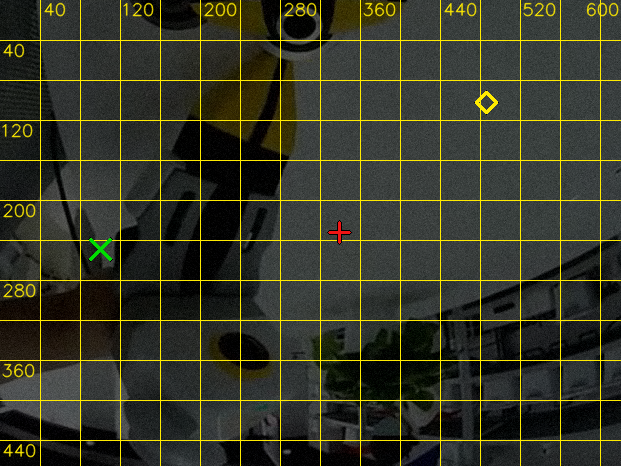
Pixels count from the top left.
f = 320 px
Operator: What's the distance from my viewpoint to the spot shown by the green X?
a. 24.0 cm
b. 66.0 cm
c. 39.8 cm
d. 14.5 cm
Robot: c
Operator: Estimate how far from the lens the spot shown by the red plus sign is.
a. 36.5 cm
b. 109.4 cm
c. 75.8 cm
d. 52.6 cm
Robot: a
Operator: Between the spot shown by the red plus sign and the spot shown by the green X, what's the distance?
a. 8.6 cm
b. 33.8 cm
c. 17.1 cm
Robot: b
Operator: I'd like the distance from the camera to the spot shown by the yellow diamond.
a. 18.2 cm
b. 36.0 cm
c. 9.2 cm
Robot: a
